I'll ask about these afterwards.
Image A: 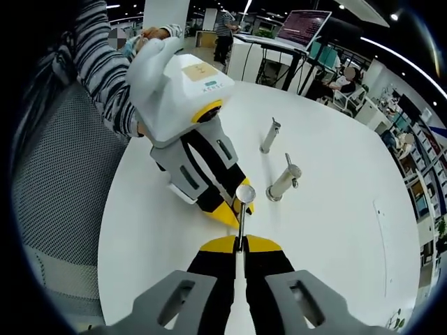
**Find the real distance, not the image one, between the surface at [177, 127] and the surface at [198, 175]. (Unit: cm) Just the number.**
5.8

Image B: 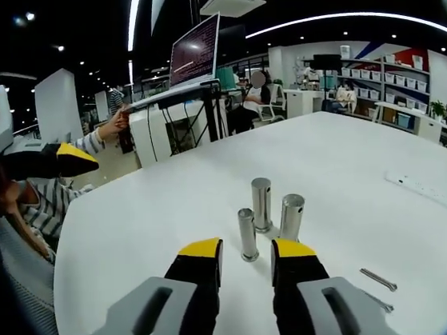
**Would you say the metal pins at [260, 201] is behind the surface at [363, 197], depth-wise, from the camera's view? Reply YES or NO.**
NO.

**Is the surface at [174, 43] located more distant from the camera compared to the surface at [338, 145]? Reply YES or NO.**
YES.

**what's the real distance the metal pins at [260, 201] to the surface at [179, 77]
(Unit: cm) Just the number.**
55.9

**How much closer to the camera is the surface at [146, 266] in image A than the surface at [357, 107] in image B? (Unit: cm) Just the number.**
314.6

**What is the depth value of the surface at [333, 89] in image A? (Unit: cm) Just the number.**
158.2

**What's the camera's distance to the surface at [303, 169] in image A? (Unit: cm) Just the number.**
26.0

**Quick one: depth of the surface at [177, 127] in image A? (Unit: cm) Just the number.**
9.6

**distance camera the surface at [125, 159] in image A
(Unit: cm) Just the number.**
20.6

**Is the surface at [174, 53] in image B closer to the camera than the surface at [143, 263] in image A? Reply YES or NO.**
NO.

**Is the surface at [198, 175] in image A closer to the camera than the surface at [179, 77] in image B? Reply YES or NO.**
YES.

